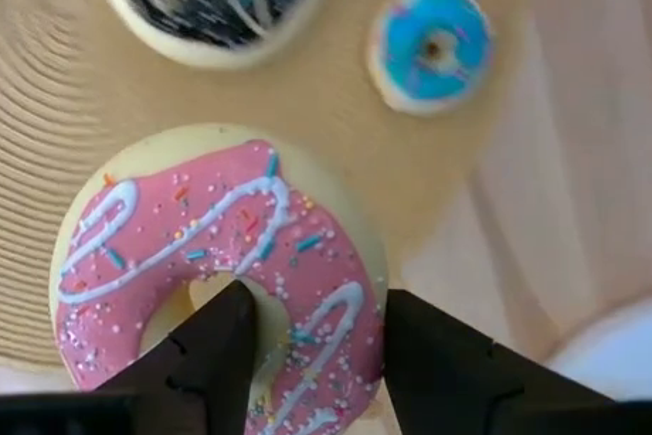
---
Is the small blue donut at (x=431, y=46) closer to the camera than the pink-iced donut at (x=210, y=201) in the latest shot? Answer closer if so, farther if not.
Farther.

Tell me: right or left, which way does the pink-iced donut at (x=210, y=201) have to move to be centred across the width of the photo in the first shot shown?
Right.

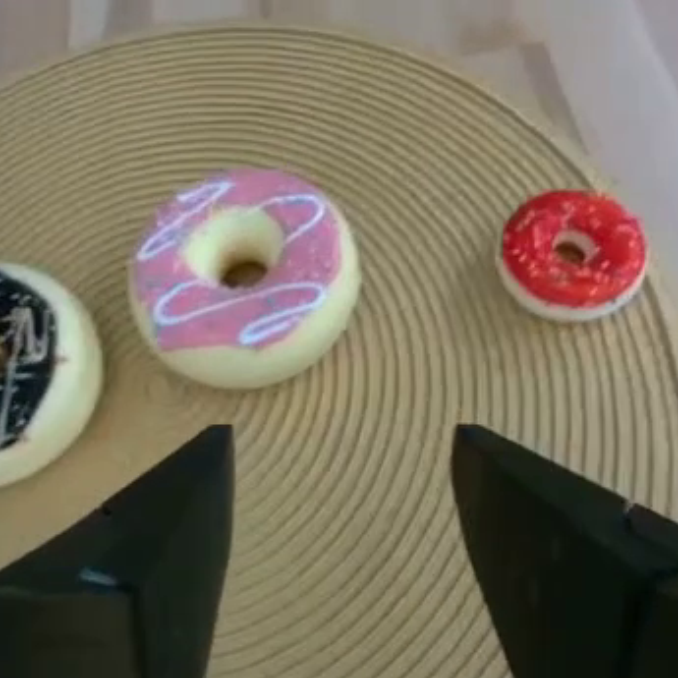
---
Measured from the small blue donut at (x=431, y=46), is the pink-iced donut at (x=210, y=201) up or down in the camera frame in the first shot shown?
Down.

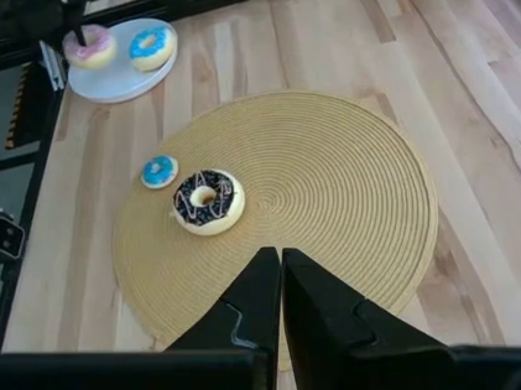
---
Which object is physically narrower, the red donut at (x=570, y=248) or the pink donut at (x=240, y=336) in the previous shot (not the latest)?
The red donut.

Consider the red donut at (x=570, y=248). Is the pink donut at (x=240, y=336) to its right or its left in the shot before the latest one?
Left.

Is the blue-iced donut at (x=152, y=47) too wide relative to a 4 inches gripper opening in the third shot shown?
Nope.

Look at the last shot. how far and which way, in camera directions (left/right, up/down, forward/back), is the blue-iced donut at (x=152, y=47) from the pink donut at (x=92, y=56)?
Right 3.3 inches, up 1.0 inches and forward 1.3 inches.

